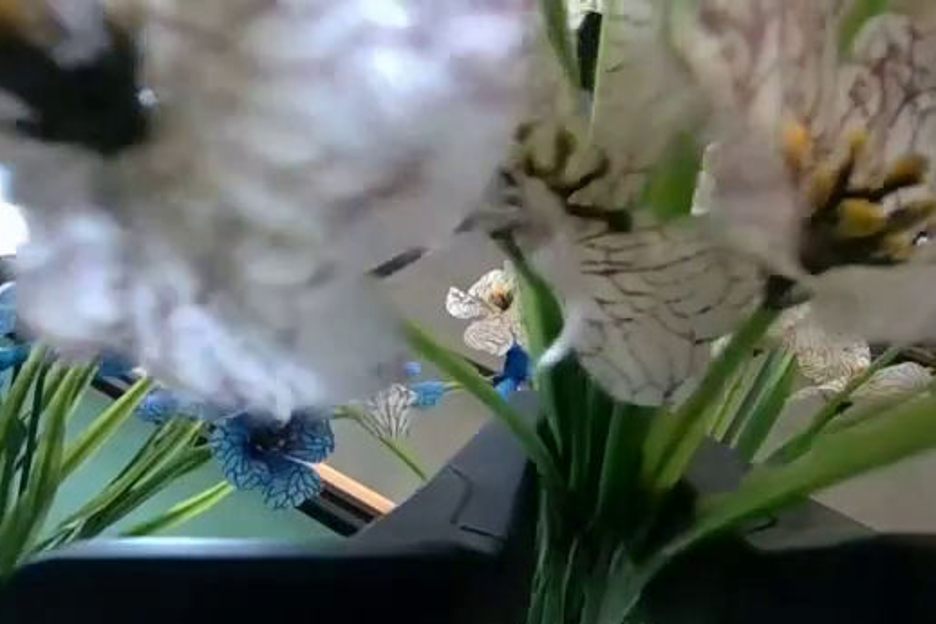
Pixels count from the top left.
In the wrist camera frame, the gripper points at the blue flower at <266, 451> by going down.
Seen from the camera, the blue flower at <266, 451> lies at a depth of 13.9 cm.
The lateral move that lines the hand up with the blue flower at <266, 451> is 7.4 cm to the left.
